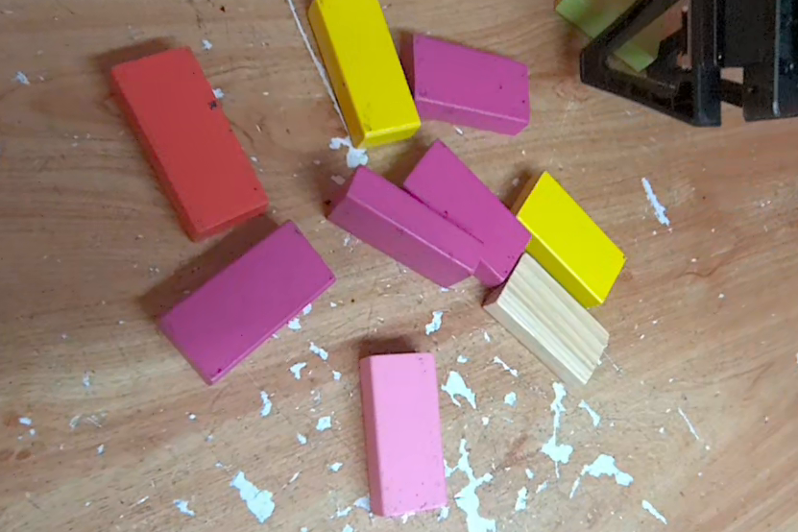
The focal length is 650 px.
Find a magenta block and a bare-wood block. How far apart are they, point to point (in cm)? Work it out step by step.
Magenta block: pixel (470, 84), depth ≈ 29.0 cm
Bare-wood block: pixel (545, 316), depth ≈ 29.5 cm
Offset in the image plane ≈ 10.3 cm
Depth offset = 29.5 - 29.0 = 0.5 cm
Total distance = √(offset in the image plane² + depth offset²) = √(10.3² + 0.5²) = 10.3 cm
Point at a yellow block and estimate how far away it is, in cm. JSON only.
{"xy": [365, 67], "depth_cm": 26.8}
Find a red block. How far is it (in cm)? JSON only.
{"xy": [188, 143], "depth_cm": 23.2}
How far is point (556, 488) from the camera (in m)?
0.304
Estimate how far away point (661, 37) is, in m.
0.339
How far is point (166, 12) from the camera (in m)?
0.246
